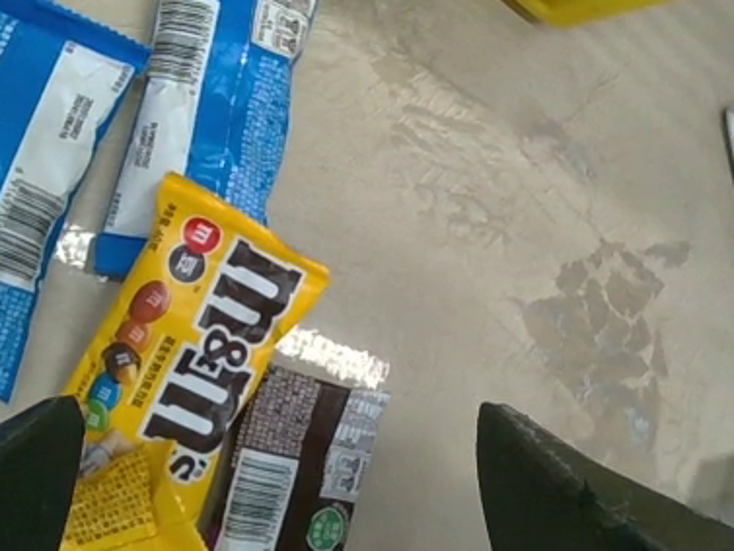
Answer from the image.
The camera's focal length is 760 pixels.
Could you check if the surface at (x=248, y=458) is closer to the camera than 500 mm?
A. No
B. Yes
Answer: B
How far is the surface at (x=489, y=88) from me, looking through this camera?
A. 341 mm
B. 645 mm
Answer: A
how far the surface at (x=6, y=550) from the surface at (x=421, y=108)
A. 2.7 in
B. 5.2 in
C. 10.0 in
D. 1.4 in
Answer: C
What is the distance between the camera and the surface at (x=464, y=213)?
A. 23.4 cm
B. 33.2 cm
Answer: B
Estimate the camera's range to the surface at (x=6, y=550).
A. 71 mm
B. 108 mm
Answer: B
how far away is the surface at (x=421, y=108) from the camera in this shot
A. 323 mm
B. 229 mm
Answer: A
